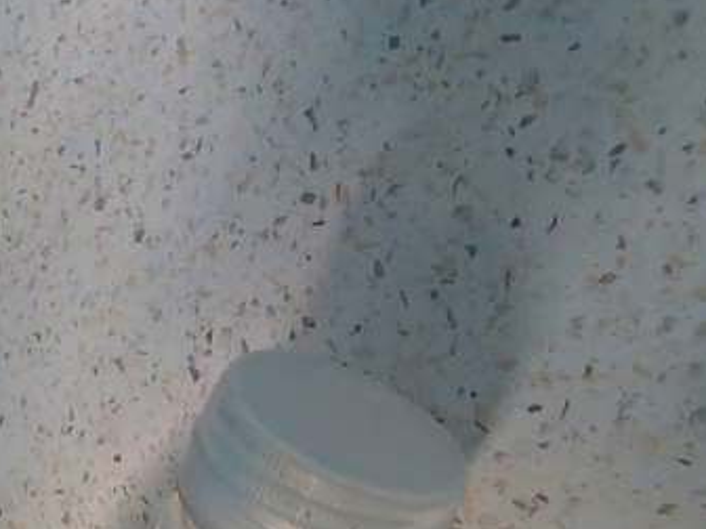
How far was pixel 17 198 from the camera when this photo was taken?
22.3cm

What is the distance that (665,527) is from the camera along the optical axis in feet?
0.401

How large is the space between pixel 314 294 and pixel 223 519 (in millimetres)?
62

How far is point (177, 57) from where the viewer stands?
0.618 feet

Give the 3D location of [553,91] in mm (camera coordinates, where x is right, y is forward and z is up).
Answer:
(31, 137, 27)

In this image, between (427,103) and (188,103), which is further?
(188,103)

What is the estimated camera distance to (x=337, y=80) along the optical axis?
0.162m

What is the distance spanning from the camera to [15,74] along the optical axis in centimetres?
22.6

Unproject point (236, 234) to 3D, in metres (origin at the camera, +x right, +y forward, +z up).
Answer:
(-0.025, 0.175, 0.006)

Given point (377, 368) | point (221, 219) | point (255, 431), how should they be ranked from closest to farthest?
point (255, 431) → point (377, 368) → point (221, 219)

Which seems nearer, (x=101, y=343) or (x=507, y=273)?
(x=507, y=273)

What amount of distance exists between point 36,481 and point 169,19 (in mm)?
125

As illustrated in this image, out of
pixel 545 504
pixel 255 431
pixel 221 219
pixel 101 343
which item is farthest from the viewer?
pixel 101 343

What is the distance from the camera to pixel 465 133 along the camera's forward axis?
5.72 inches

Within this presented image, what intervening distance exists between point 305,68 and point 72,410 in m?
0.106

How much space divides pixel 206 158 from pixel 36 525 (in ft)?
0.370

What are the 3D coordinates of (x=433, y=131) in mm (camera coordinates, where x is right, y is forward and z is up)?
(14, 149, 23)

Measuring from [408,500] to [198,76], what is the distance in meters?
0.114

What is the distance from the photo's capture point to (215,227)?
7.02 inches

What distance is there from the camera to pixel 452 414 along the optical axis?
14.3cm

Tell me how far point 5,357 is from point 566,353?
16.0 centimetres

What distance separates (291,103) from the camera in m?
0.168

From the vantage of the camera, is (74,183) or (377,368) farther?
(74,183)
